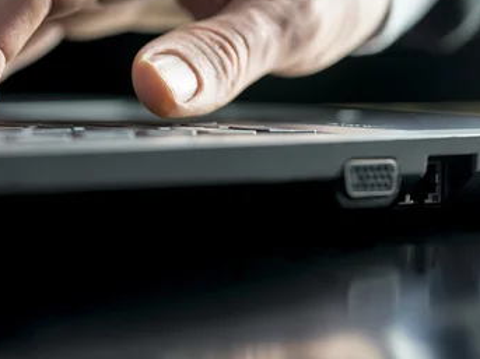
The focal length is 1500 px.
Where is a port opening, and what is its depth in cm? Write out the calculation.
Pixel: (440, 179)
Endpoints: (399, 204), (476, 155)
Size in the image = sqrt((476 - 399)**2 + (204 - 155)**2) = 91 px
True size ~ 2.3 cm
Depth = focal length * true size / size in the image = 1500 * 2.3 / 91 = 37.9 cm
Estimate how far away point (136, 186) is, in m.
0.332
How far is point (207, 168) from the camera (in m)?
0.338
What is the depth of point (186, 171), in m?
0.337
